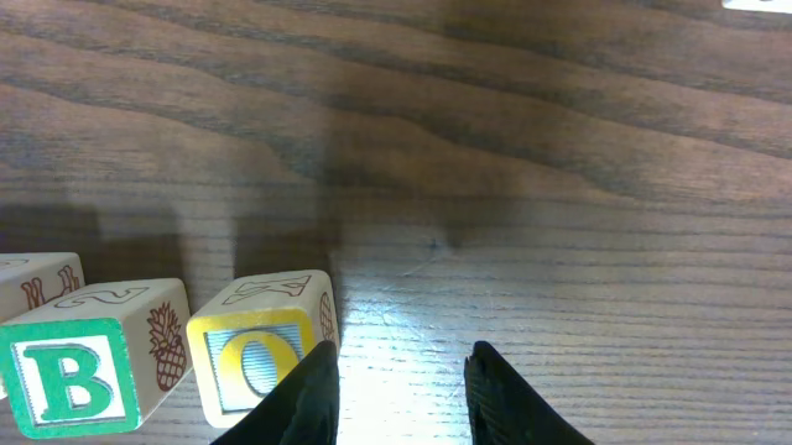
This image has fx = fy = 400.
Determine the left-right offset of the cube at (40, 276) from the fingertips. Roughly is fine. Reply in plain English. That's 95 mm left.
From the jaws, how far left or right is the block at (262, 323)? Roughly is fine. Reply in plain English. That's 31 mm left.
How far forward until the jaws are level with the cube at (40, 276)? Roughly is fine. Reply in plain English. The cube at (40, 276): 18 mm.
